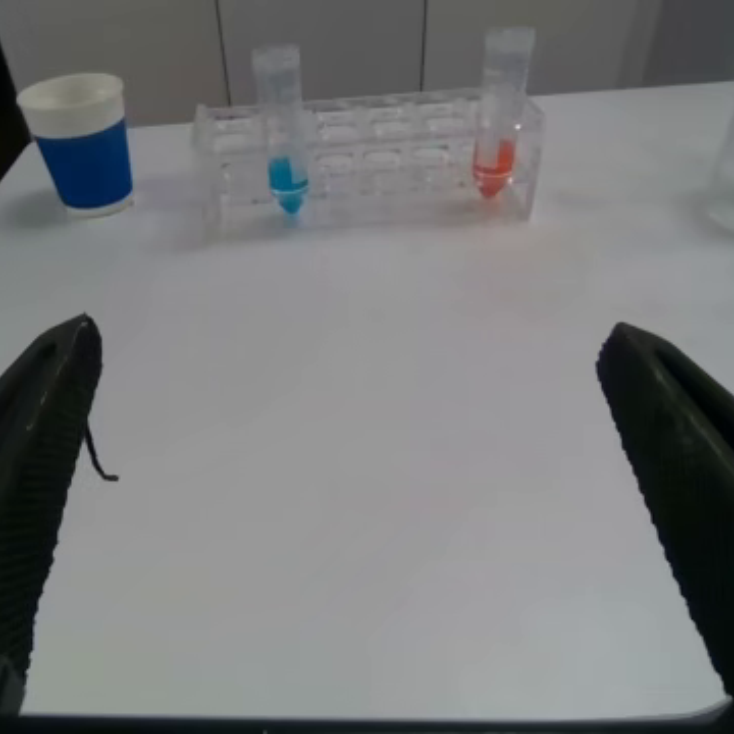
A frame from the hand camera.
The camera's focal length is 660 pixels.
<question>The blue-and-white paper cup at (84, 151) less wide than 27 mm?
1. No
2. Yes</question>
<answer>1</answer>
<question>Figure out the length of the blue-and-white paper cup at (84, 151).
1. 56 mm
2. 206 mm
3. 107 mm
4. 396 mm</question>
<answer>3</answer>
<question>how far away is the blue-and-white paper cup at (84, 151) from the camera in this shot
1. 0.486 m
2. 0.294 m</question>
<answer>1</answer>
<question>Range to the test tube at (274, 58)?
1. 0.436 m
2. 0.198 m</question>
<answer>1</answer>
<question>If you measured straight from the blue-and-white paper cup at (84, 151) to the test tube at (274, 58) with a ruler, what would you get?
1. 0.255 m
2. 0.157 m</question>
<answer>2</answer>
